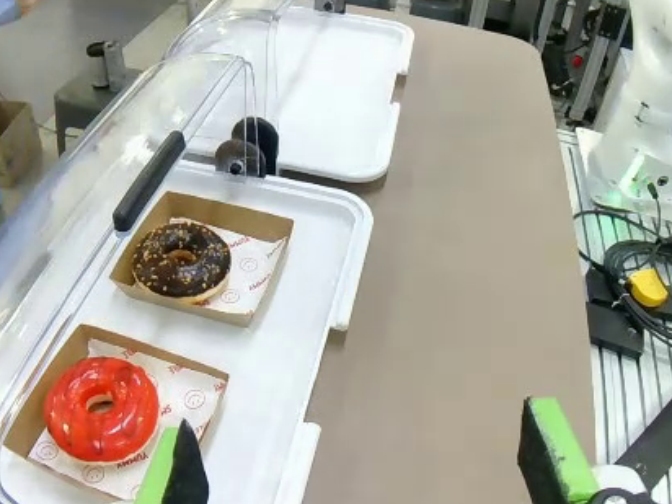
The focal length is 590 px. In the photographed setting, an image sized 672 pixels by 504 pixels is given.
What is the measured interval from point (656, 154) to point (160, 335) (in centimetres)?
90.0

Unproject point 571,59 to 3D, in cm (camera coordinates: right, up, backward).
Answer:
(95.6, 76.9, -217.4)

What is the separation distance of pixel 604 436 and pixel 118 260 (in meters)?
0.618

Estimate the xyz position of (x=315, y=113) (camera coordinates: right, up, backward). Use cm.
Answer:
(-2.8, 20.3, -84.9)

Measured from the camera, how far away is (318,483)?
44.6 cm

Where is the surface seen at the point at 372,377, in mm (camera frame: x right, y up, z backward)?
(35, -116, -540)

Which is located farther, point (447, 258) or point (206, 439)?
point (447, 258)

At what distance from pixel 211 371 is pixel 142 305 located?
98 mm

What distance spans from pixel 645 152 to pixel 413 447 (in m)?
0.756

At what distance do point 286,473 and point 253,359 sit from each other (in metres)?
0.115

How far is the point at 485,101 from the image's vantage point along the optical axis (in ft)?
3.384

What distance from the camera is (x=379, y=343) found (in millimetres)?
573

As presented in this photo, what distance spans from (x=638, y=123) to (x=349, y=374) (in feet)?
2.413

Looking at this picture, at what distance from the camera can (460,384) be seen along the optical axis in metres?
0.558

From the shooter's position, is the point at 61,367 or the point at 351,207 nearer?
the point at 61,367

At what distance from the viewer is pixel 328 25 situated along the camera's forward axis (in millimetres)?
1062

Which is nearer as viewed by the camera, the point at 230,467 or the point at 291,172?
the point at 230,467

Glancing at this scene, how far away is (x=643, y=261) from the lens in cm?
91.2

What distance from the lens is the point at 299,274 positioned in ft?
1.958

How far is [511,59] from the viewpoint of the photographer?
122.2cm

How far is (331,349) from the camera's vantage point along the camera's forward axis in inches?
21.80
